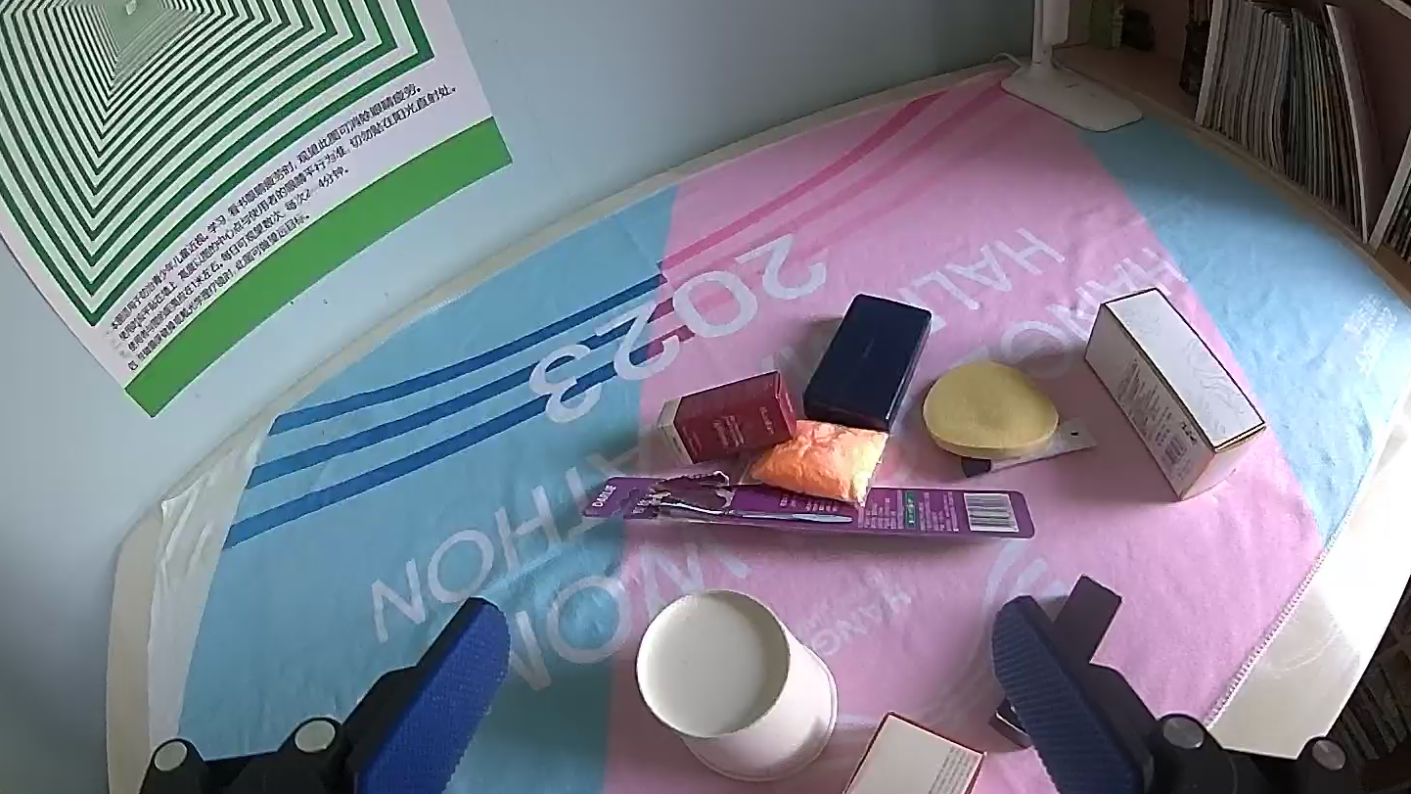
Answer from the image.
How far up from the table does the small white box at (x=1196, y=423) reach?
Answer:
4.9 centimetres.
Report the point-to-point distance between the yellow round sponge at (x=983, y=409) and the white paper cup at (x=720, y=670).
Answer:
20.5 centimetres.
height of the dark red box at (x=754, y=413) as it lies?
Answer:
4.4 centimetres.
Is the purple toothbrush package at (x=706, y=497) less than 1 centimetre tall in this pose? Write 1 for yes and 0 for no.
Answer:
0
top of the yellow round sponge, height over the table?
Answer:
2.0 centimetres.
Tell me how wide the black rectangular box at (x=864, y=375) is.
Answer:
5.1 centimetres.
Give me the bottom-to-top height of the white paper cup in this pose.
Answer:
8.6 centimetres.
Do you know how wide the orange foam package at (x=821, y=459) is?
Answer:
5.7 centimetres.
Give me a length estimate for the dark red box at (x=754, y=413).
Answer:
7.0 centimetres.
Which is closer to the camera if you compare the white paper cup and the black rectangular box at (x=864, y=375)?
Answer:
The white paper cup.
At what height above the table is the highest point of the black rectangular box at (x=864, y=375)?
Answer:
2.0 centimetres.
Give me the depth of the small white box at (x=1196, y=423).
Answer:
24.1 centimetres.
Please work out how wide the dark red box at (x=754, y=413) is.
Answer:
3.6 centimetres.
